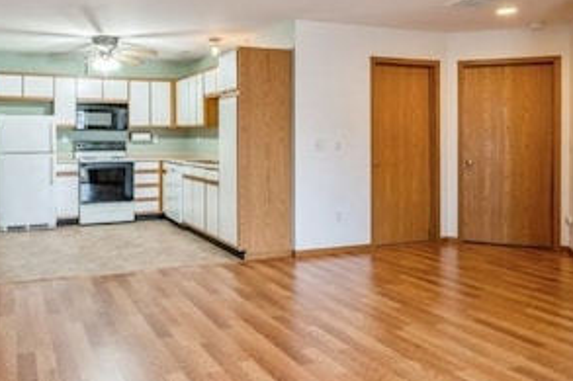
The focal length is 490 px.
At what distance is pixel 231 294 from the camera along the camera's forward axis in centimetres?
389

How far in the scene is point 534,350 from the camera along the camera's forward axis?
322cm

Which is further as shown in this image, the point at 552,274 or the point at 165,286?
the point at 552,274

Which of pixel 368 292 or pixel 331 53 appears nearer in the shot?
pixel 368 292

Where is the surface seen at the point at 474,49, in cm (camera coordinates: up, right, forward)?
(162, 203, 587)

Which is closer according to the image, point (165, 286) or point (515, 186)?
point (165, 286)

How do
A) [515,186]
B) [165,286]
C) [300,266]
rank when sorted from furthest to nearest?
[515,186], [300,266], [165,286]

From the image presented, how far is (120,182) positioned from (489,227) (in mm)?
4436

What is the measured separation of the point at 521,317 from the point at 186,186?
3.74 m

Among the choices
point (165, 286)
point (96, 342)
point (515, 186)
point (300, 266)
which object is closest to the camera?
point (96, 342)

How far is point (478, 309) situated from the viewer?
3.85 m

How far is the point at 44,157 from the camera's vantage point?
5.75 meters

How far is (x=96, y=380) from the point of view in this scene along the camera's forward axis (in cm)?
244

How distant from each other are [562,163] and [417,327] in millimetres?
3193

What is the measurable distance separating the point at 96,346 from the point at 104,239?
287 cm

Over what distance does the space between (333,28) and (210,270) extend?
2.76 m

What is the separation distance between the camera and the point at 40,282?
12.7 ft

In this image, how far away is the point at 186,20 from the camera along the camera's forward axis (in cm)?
466

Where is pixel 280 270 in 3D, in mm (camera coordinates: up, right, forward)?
(-691, -110, 4647)

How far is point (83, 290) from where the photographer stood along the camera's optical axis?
3750 millimetres

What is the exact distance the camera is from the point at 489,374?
286cm

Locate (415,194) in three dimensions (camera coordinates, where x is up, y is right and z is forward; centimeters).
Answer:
(1, 137, 599)

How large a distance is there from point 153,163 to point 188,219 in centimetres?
116
